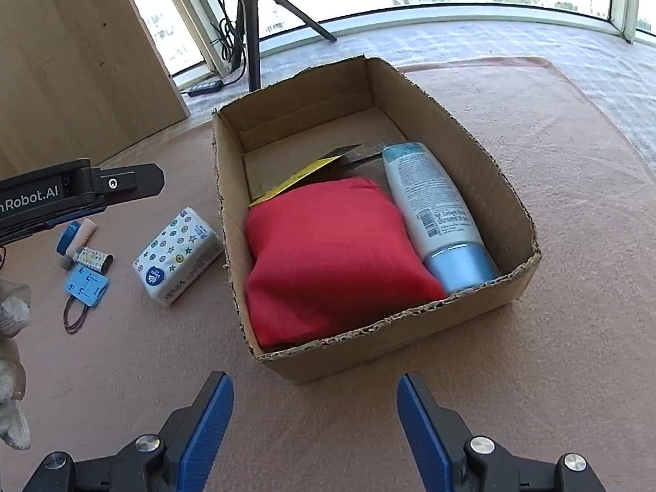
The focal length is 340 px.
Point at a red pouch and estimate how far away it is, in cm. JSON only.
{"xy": [337, 264], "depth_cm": 17.5}
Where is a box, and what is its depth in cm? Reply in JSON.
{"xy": [277, 128], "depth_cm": 31.9}
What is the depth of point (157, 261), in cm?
26.3
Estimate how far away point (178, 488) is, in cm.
6.3
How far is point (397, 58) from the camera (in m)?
0.38
